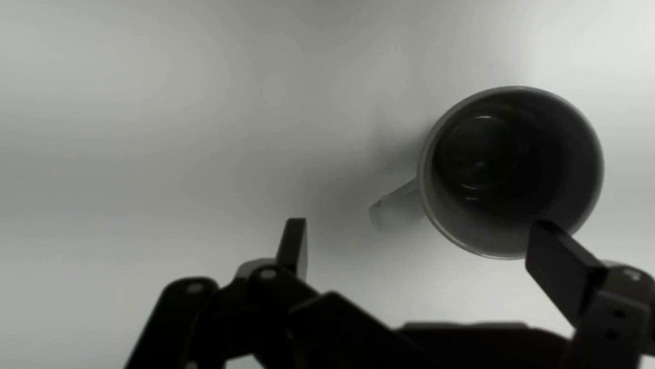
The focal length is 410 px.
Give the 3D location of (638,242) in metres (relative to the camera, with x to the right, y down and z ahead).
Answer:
(0.235, 0.044, 0.304)

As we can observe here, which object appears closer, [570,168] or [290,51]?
[570,168]

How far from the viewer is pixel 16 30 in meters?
0.40

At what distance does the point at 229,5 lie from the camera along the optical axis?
342 mm

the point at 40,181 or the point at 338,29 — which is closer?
the point at 338,29

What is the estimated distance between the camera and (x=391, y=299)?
0.36 meters

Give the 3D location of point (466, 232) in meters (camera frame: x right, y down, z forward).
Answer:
(0.077, 0.027, 0.228)

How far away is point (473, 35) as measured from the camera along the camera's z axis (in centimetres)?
30.3

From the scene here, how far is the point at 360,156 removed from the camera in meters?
0.34

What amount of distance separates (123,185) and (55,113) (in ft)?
0.31

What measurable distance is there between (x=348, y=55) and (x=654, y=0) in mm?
213

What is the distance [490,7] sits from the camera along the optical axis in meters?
0.30

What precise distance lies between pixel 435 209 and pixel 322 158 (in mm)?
146

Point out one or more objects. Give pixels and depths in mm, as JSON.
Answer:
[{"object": "cup", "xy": [511, 170], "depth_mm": 307}]

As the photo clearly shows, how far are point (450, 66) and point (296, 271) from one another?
240 mm

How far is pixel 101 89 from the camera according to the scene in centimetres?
38.5

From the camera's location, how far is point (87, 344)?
44.8cm
